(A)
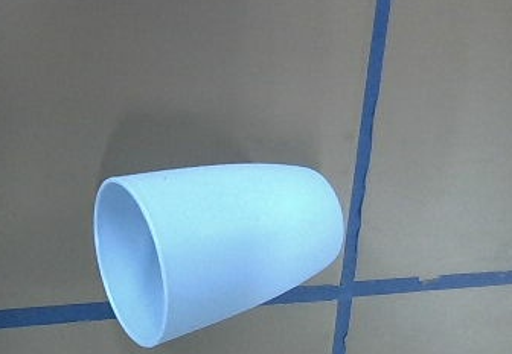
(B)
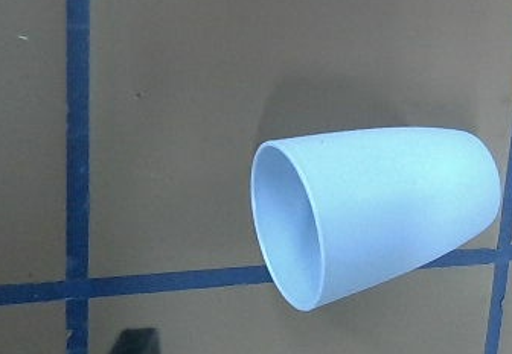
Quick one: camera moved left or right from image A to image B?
Left
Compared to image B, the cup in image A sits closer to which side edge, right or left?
Left
